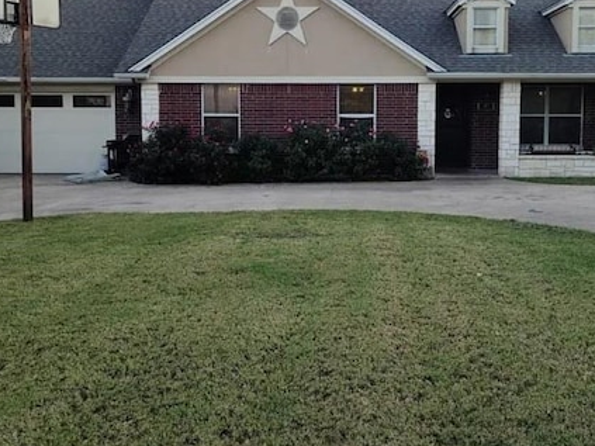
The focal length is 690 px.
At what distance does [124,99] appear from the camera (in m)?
17.8

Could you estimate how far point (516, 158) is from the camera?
53.9ft

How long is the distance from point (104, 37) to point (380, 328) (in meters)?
16.8

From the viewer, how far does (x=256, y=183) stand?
15.2m

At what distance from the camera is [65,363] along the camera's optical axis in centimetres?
403

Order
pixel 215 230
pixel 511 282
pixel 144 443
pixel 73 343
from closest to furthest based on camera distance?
pixel 144 443, pixel 73 343, pixel 511 282, pixel 215 230

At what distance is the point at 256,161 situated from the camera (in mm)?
15258

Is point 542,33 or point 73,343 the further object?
point 542,33

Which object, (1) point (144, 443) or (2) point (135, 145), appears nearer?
(1) point (144, 443)

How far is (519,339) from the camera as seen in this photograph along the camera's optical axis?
4.26 metres

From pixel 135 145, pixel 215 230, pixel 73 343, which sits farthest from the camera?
pixel 135 145

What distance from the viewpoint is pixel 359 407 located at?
3444mm

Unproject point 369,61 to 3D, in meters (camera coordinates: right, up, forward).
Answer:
(1.70, 3.83, 16.10)

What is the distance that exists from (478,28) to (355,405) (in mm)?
14954

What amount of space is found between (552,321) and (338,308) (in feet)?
4.78

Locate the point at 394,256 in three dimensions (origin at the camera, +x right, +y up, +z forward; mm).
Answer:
(917, -317, 6488)

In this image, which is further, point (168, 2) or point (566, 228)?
point (168, 2)

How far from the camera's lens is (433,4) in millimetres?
18551

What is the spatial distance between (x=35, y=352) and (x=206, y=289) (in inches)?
59.7

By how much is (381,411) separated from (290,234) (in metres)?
4.45

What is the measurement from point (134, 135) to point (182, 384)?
14.5 meters

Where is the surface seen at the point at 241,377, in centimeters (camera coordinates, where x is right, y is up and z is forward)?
(-30, -83, 380)

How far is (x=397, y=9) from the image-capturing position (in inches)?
723
